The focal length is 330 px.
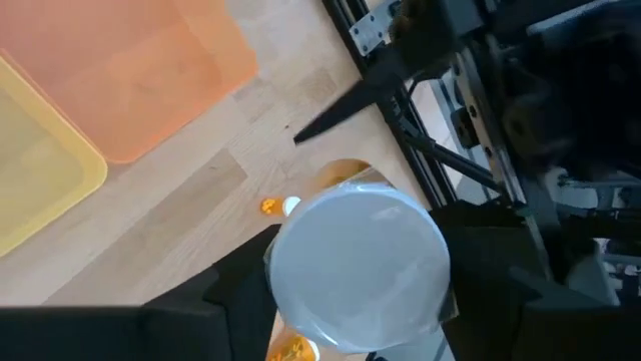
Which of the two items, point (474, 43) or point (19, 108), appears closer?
point (474, 43)

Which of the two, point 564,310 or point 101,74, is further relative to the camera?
point 101,74

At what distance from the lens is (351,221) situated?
8.0 cm

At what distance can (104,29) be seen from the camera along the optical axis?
318 millimetres

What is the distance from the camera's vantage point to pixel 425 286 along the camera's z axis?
3.21 inches

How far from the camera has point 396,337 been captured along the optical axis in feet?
0.268

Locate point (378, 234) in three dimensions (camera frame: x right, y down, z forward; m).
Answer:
(0.014, 0.013, 0.081)

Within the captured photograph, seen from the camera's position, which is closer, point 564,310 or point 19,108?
point 564,310

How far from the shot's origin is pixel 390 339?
0.082m

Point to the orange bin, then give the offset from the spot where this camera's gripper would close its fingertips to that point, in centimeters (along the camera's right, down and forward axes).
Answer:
(150, 69), offset (-19.5, -14.1, 23.5)

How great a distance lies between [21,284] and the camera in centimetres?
27.5

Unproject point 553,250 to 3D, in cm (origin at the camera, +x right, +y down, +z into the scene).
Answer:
(10.6, 3.1, 14.8)

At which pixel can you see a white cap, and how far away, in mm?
(357, 266), 81 mm

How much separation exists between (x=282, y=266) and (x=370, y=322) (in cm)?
2.6

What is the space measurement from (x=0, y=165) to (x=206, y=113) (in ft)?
0.615

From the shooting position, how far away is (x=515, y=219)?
0.499 ft

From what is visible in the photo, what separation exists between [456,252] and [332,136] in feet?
1.444

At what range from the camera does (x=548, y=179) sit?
0.475 ft

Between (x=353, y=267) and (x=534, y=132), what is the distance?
9.8cm
